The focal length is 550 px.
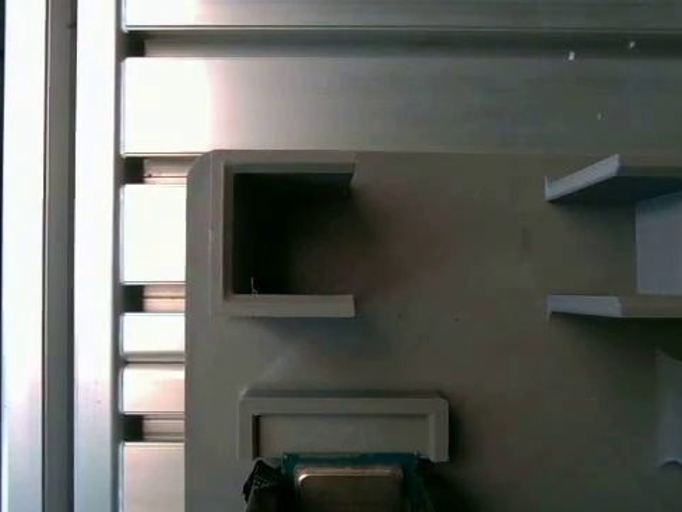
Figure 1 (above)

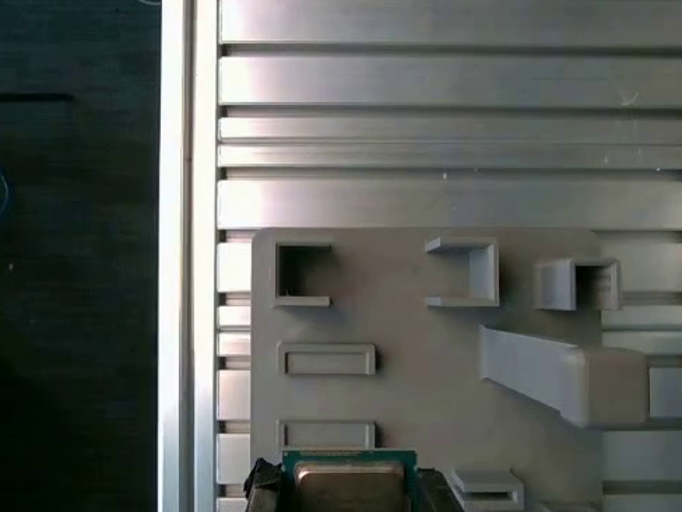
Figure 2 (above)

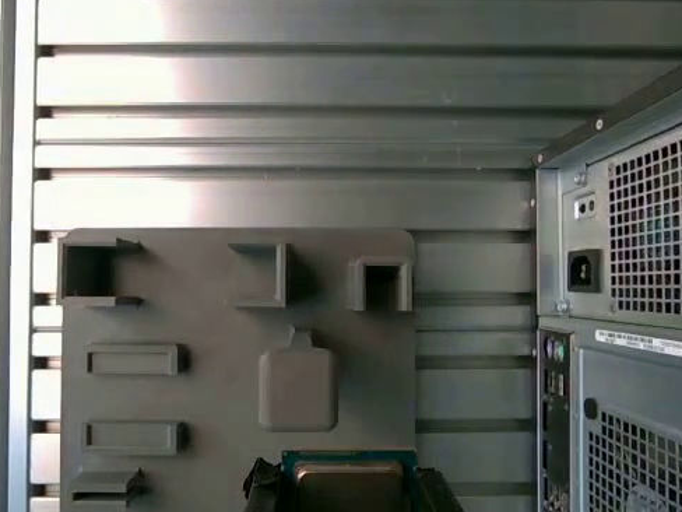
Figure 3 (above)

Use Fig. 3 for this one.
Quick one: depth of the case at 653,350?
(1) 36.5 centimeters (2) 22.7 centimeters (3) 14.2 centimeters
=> 2
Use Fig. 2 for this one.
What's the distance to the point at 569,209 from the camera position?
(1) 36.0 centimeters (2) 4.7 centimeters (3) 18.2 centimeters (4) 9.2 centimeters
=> 1
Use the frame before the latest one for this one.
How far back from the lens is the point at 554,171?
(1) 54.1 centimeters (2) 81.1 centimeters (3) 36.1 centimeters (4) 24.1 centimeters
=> 3
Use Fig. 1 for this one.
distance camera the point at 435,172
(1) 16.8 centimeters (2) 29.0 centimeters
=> 1
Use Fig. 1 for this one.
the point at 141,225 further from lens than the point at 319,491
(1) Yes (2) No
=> 1
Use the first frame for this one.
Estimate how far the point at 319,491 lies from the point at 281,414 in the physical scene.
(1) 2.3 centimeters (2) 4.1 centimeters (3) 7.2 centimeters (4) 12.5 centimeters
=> 1
